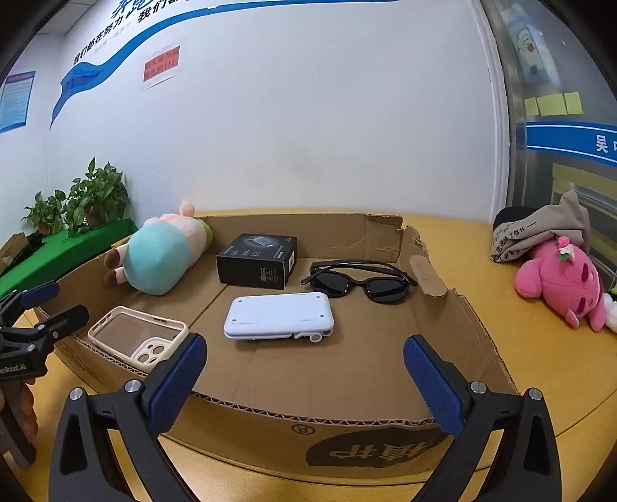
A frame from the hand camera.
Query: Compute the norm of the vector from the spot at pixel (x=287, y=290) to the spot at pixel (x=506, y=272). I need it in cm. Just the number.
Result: 42.8
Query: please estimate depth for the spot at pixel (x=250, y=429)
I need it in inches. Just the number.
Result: 3.4
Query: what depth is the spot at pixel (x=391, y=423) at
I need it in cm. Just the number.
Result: 7.2
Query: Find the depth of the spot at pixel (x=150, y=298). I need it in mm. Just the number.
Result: 292
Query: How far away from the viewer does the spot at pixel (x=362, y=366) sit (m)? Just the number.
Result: 0.193
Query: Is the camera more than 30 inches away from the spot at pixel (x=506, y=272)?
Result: no
